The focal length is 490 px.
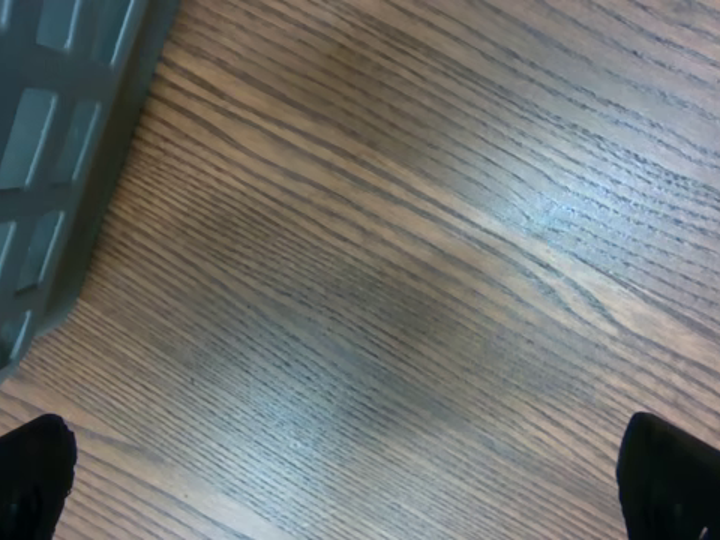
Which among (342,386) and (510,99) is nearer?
(510,99)

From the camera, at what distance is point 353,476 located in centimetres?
20.5

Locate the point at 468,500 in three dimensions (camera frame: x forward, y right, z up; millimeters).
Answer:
(201, 44, -94)

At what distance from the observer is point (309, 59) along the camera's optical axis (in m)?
0.179

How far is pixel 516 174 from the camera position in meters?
0.178

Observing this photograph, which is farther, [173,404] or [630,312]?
[173,404]

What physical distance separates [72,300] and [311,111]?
0.423 feet

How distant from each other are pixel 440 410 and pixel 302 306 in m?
0.069

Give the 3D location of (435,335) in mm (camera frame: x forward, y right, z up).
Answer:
(191, 29, -25)

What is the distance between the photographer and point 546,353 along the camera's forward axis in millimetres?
187

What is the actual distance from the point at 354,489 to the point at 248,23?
19.1 cm

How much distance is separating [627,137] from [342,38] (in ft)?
0.347

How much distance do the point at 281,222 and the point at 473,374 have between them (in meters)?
0.095

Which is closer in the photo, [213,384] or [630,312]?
[630,312]

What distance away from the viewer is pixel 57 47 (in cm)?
11.7

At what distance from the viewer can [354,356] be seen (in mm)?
196

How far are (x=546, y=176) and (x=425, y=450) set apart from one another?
0.116m

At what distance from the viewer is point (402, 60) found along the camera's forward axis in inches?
6.91

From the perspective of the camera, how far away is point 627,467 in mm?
95

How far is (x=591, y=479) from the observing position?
19.3 cm

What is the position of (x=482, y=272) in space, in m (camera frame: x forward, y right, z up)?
(0.185, 0.045, -0.001)
